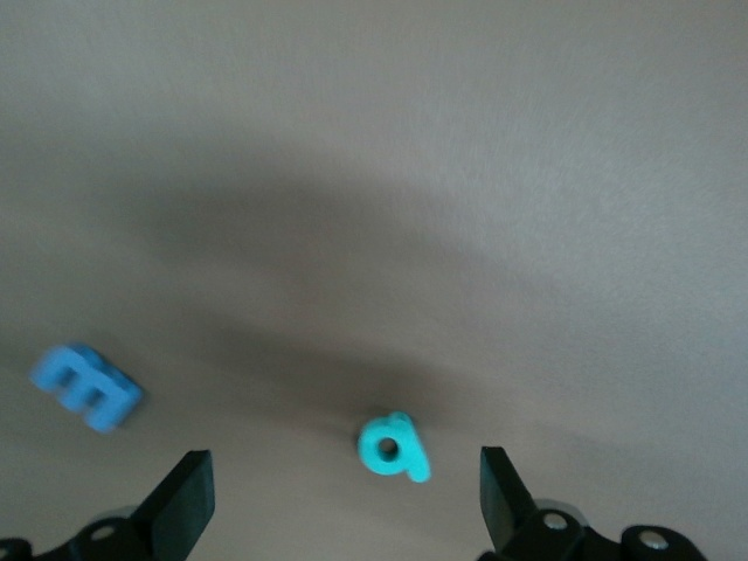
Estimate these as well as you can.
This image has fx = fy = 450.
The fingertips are 3.4 centimetres off the work surface.
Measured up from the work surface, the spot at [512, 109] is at 0.0 centimetres.
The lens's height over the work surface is 18.2 centimetres.
